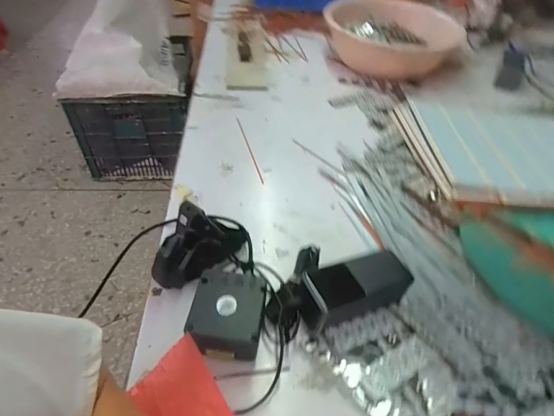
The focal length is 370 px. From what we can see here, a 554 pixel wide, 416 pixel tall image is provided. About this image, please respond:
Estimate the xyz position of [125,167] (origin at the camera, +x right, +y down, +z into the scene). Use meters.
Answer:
(-0.670, -0.179, 1.622)

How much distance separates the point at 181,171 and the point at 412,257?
366 millimetres

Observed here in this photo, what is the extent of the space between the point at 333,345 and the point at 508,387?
0.168 meters

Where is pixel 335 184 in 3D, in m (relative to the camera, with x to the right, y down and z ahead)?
(0.095, -0.037, 0.592)

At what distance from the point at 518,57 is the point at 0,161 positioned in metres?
1.995

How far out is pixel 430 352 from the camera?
37.8cm

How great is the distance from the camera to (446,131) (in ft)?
1.282

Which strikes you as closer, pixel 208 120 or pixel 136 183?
pixel 208 120

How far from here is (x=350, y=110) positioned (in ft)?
2.491

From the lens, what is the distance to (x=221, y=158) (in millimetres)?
619

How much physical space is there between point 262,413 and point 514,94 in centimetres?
88.4

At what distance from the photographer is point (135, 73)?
1.393 m

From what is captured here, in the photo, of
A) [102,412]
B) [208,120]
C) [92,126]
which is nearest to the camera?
[102,412]

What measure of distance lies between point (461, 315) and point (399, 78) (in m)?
0.572

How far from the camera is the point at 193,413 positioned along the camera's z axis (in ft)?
1.052

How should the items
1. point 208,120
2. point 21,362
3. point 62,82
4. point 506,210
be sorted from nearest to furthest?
point 21,362, point 506,210, point 208,120, point 62,82

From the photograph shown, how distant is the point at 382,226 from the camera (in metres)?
0.518

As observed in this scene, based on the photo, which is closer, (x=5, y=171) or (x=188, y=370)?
(x=188, y=370)

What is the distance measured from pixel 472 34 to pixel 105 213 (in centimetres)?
150.0

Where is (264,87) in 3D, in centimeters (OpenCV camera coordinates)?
(-2.7, -26.0, 79.8)

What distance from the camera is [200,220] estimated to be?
441 mm

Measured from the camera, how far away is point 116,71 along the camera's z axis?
4.516ft

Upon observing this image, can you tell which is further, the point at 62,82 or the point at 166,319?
the point at 62,82
